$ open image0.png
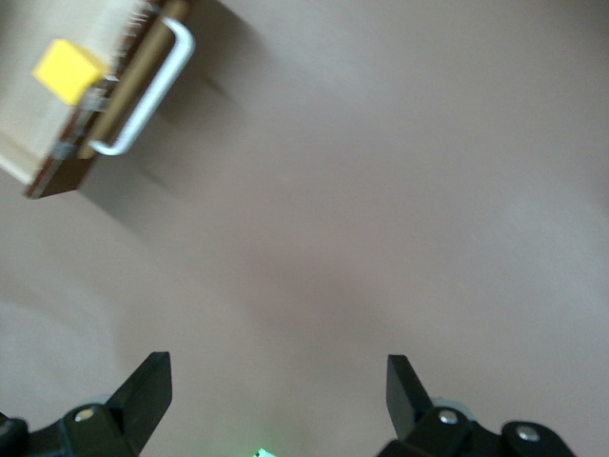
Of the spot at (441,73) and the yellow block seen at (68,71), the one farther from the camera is the spot at (441,73).
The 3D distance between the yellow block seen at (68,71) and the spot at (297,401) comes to 0.572 m.
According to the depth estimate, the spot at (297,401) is 0.629 m from the camera.
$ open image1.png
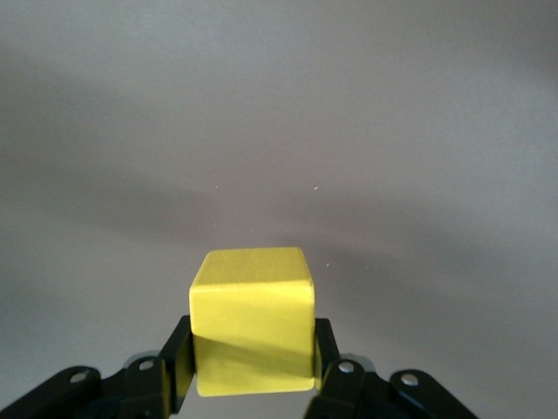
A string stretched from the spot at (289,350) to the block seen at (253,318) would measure 0.021 m.
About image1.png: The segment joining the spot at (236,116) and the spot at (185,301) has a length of 0.189 m.
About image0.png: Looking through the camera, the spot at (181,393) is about 0.645 m away.
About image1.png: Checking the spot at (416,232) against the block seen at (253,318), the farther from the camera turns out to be the spot at (416,232).
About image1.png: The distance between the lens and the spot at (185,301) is 0.351 m.
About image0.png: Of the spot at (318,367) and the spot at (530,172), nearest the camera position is the spot at (530,172).
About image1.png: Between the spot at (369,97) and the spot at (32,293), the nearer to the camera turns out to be the spot at (369,97).
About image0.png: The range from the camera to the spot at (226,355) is 0.622 m.
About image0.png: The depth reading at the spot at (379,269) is 0.569 m.
